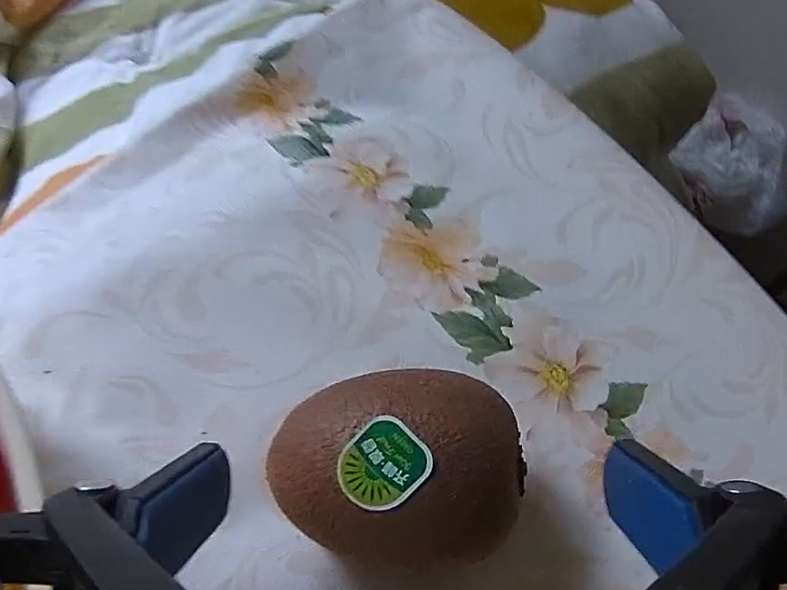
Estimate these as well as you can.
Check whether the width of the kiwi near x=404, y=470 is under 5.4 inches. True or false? True
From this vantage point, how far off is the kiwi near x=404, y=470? The kiwi near x=404, y=470 has a depth from the camera of 5.8 inches.
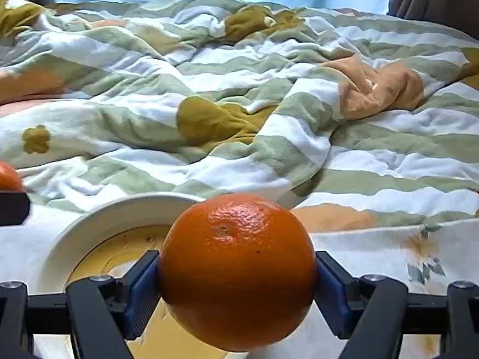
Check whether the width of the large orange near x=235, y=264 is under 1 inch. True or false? False
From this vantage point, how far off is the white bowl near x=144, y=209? The white bowl near x=144, y=209 has a depth from the camera of 14.4 inches.
